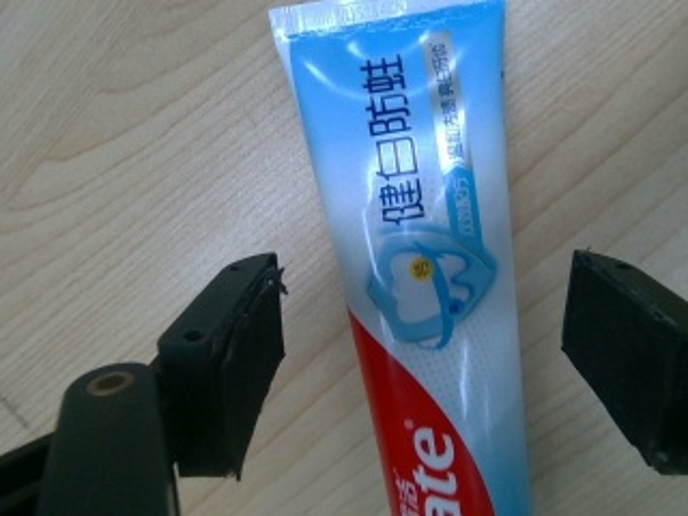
Operator: Could you tell me how far apart point (x=261, y=142) and point (x=459, y=56) really are? No need to be exact. Say it as you would aloud.
Robot: Six centimetres
Operator: Has point (x=173, y=33) got more than 6 centimetres of space between it and the camera?
Robot: Yes
Operator: distance from camera to point (x=284, y=319)? No need to be exact. Say it as you would aloud.
Robot: Fifteen centimetres
Operator: Give the depth of point (x=609, y=332) relative to the camera. No need to be exact. Say it as you would aloud.
Robot: Eight centimetres
